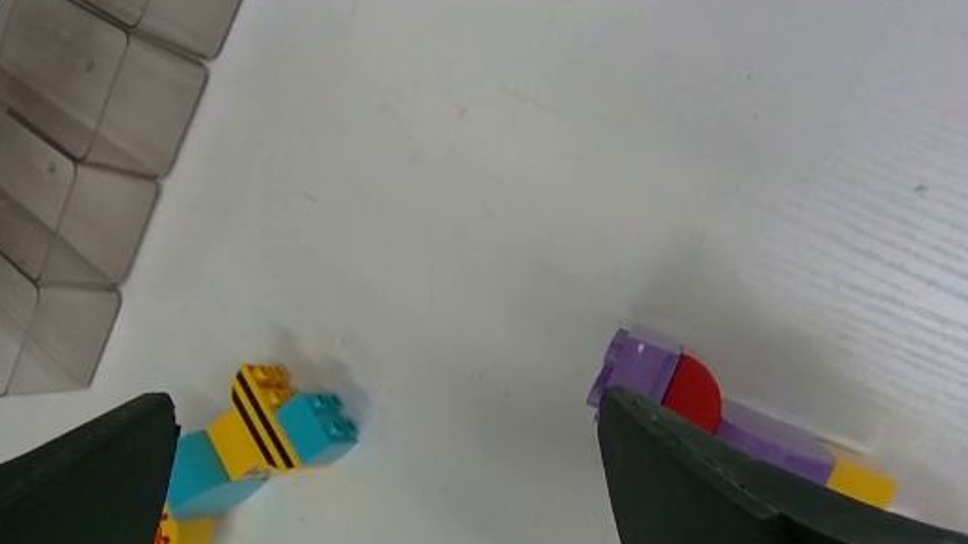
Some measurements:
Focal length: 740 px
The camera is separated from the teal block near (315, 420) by 36.3 centimetres.
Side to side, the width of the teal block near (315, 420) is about 3.1 centimetres.
